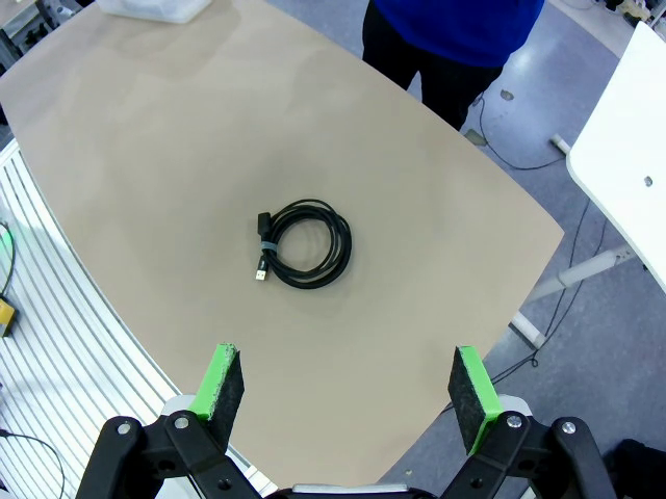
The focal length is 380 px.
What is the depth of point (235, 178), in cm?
55.5
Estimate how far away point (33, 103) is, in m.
0.58
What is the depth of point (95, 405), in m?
0.56
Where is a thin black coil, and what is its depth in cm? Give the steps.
Pixel: (338, 248)
Opposite edges: (260, 243), (350, 245)
Apparent size = sqrt((350 - 260)**2 + (245 - 243)**2) = 90 px
True size ~ 12.4 cm
Distance from the camera = focal length * true size / apparent size = 380 * 12.4 / 90 = 52.4 cm
